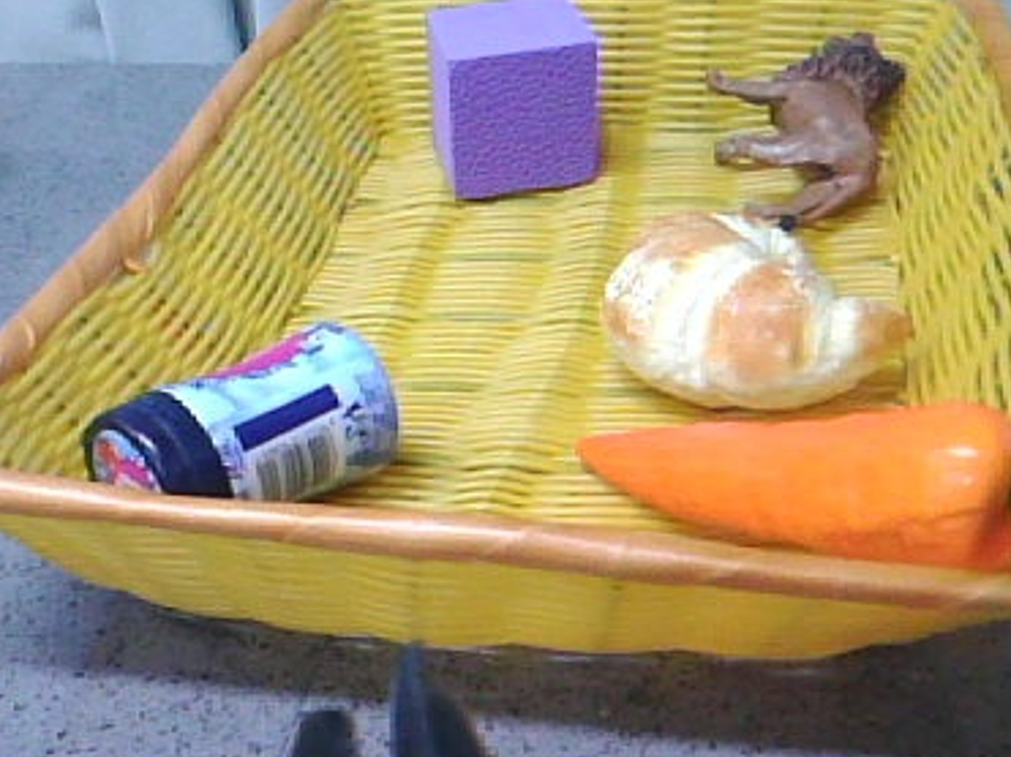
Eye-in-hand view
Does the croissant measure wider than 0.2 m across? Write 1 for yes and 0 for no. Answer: 0
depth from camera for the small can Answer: Approximately 0.363 m.
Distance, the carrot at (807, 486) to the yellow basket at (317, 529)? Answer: Approximately 0.117 m.
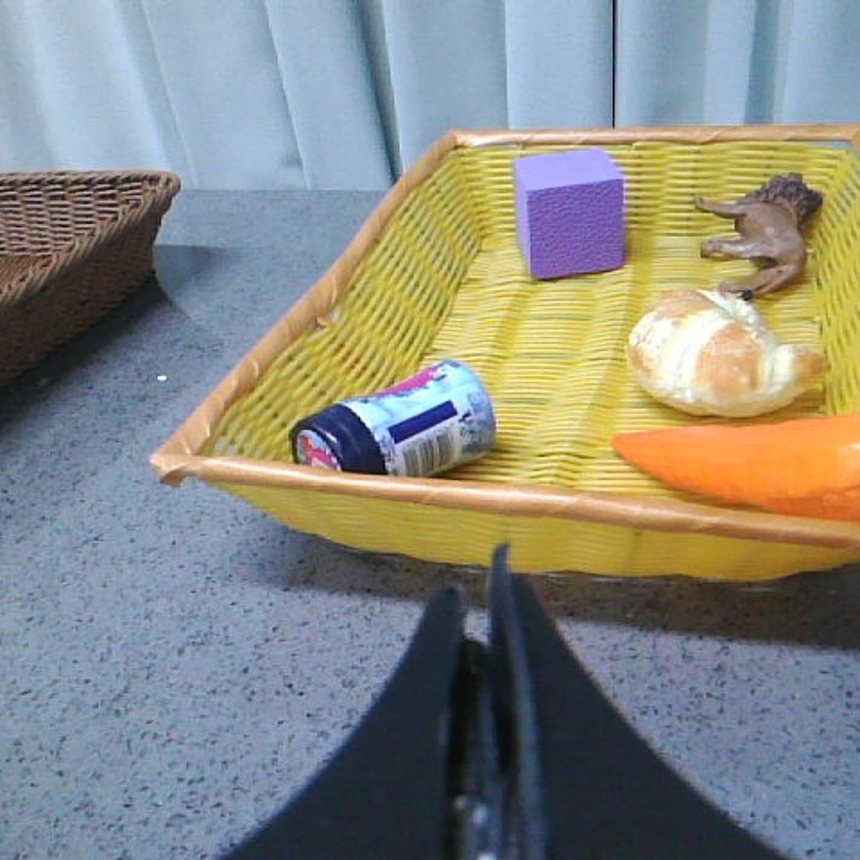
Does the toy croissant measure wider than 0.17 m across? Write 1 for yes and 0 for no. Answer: 0
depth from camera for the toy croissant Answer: Approximately 0.402 m.
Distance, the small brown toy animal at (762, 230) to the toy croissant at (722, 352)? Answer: Approximately 0.160 m.
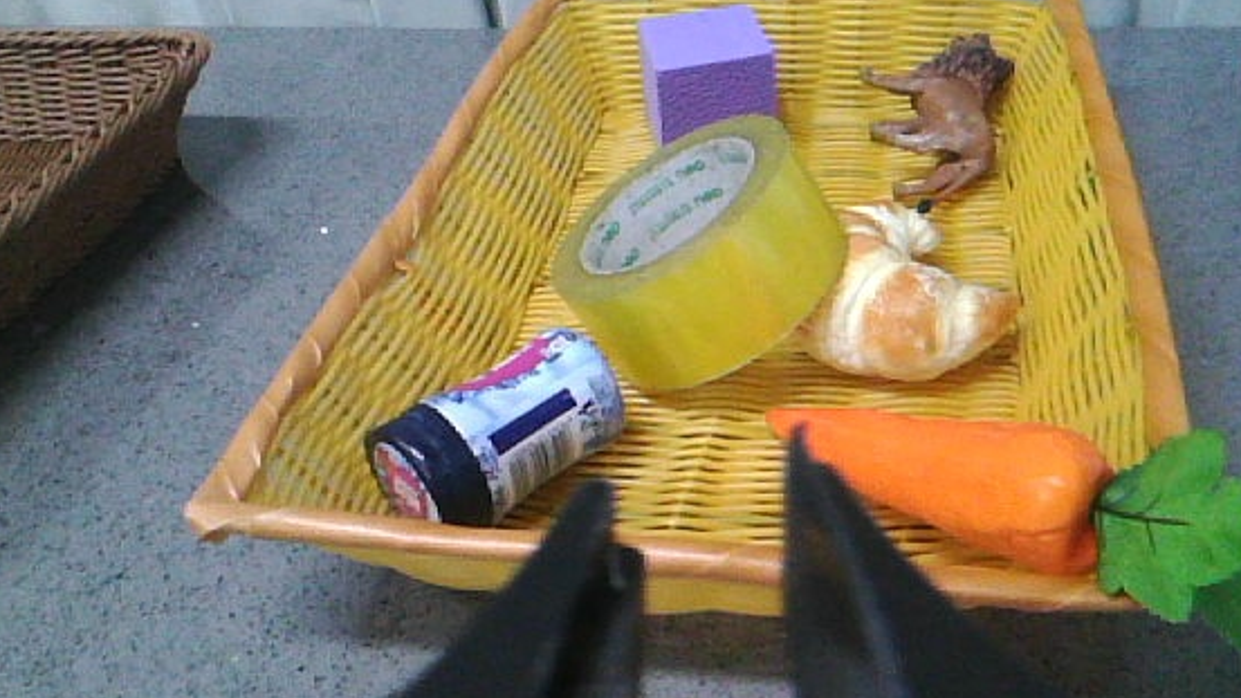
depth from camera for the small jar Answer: Approximately 0.369 m.
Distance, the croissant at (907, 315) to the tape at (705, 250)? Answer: Approximately 0.083 m.
